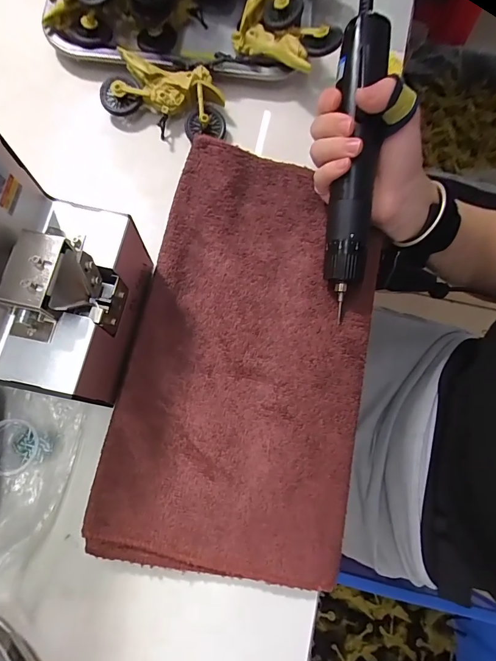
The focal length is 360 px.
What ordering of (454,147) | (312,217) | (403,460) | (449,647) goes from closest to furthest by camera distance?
(312,217), (403,460), (449,647), (454,147)

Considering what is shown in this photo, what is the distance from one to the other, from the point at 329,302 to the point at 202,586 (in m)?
0.246

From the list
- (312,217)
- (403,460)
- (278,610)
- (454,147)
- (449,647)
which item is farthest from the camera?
(454,147)

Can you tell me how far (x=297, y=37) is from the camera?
0.357m

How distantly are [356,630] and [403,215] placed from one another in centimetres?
69.7

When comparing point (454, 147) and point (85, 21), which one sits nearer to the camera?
point (85, 21)

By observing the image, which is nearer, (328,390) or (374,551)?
(328,390)

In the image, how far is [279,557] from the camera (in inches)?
10.03

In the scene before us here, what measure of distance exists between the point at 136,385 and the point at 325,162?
236 mm

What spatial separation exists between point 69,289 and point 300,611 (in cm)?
27.6

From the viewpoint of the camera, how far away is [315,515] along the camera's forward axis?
26.6 cm

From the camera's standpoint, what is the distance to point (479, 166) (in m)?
0.930

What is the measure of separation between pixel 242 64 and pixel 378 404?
1.281 feet

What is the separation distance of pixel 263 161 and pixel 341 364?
0.200m

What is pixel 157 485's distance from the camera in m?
0.265

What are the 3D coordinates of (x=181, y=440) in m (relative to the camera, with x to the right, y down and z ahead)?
(-0.053, 0.088, 0.280)

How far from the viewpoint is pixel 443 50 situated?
1.040 metres

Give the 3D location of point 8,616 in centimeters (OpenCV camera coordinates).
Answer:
(-16.8, 20.3, 24.1)

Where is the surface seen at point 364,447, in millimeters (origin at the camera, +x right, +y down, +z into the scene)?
(140, 142, 422)

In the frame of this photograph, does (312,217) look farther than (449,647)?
No

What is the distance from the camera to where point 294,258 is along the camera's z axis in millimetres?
329

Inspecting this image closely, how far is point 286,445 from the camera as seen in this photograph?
0.923ft

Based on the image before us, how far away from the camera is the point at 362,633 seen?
598mm
